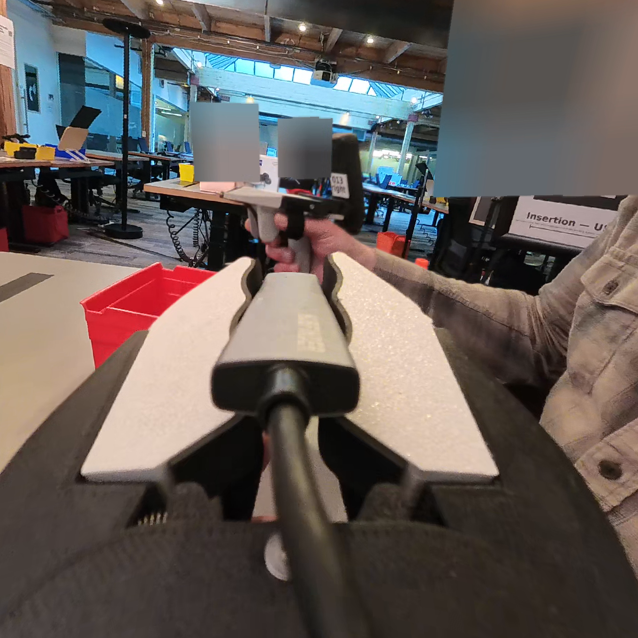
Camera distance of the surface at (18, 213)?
approximately 2939 mm

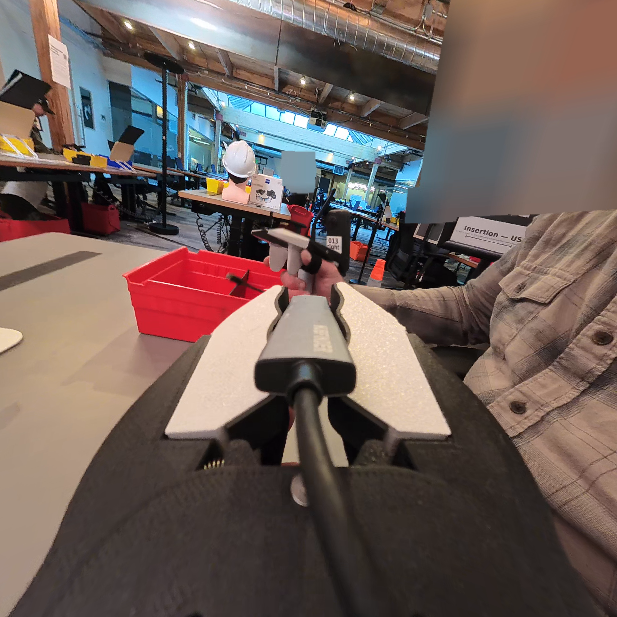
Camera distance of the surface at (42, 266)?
approximately 561 mm

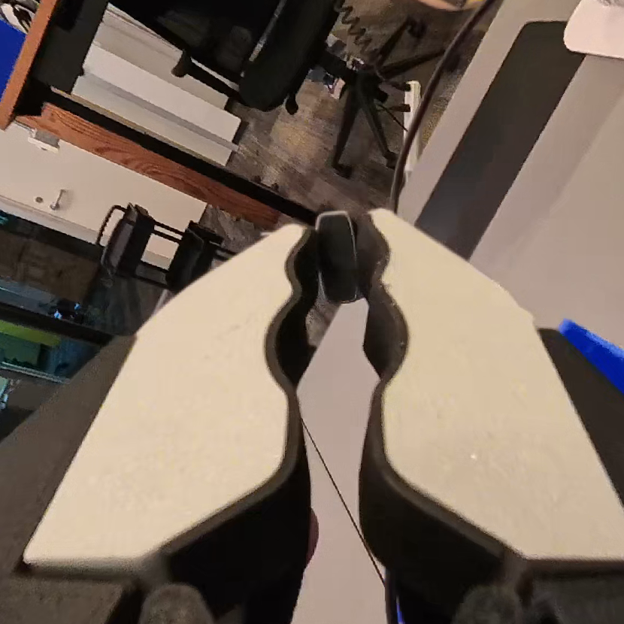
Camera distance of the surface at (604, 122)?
approximately 485 mm

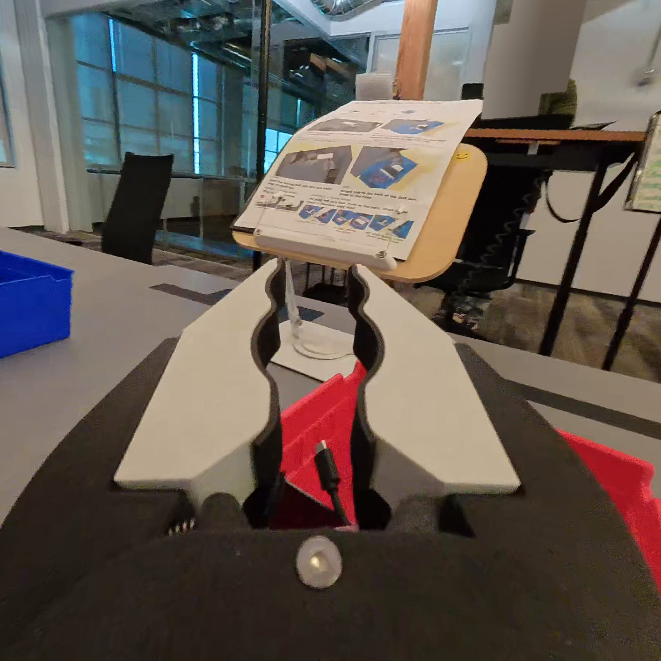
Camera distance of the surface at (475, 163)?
approximately 502 mm

